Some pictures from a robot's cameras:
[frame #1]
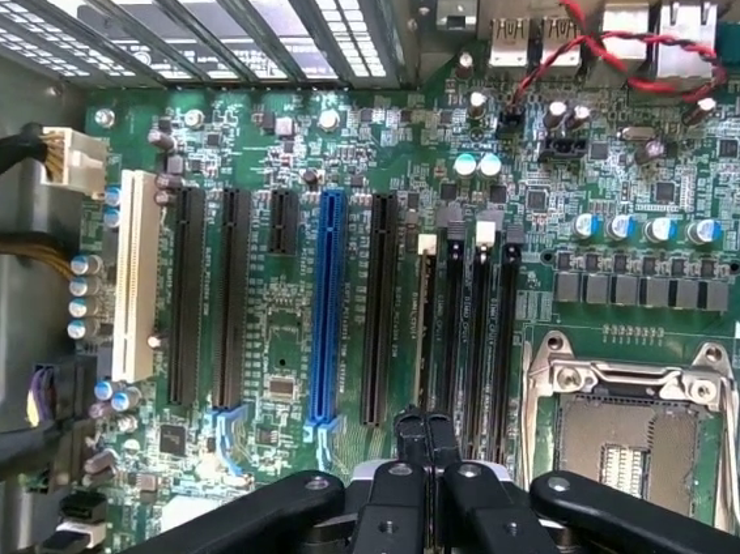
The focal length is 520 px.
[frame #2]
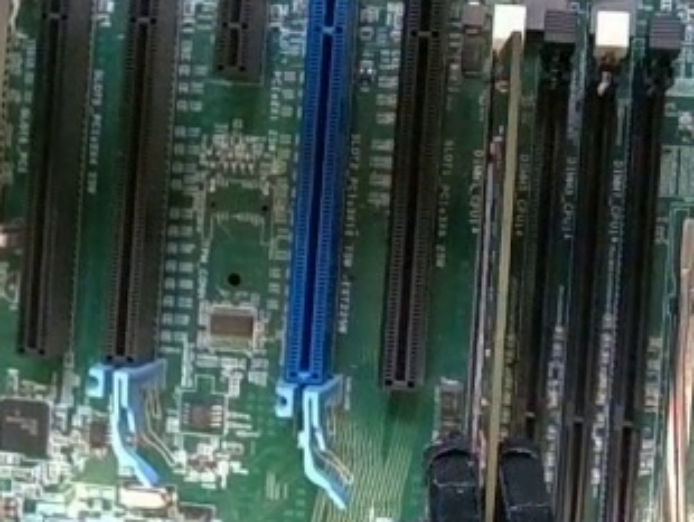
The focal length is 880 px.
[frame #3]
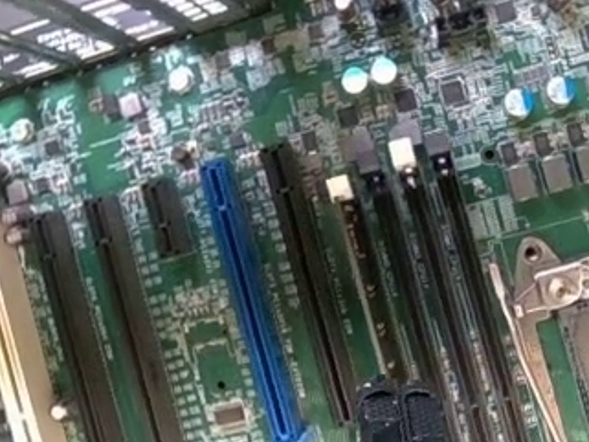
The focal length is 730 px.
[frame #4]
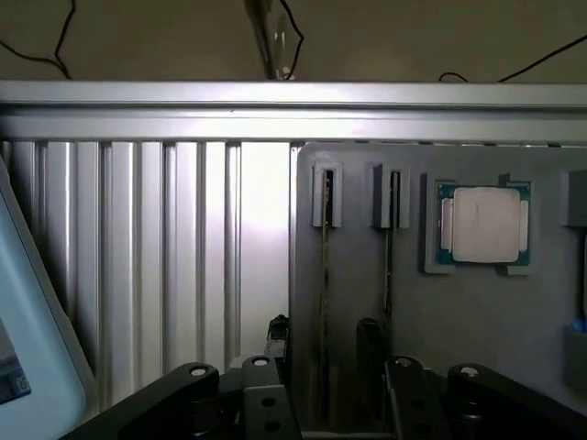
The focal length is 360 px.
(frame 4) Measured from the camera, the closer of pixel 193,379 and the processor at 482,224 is pixel 193,379.
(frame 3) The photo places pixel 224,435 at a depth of 0.241m.
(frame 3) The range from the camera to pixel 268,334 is 0.226m.
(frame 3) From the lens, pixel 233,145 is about 0.235m away.
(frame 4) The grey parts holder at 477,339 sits 0.213m from the camera.
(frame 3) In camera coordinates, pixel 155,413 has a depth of 0.234m.
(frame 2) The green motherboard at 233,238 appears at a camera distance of 0.203m.
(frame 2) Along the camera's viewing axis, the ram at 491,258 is 0.188m out.
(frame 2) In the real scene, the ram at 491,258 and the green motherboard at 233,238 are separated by 0.058m, point to point.
